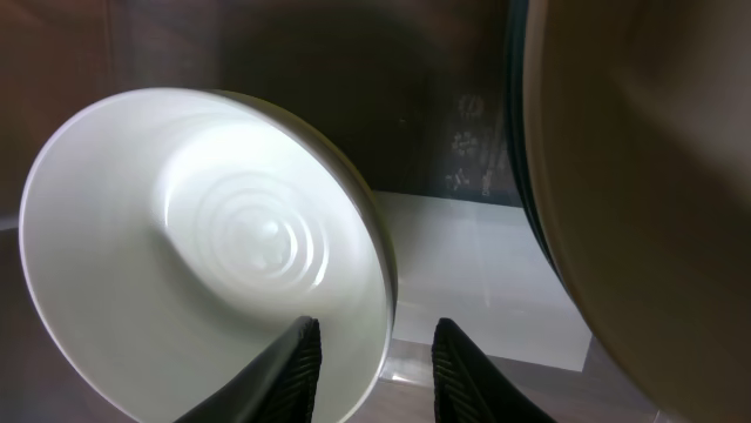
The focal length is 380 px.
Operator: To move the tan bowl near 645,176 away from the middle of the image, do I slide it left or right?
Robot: Right.
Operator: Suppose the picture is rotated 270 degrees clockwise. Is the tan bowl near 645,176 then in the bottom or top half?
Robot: Top.
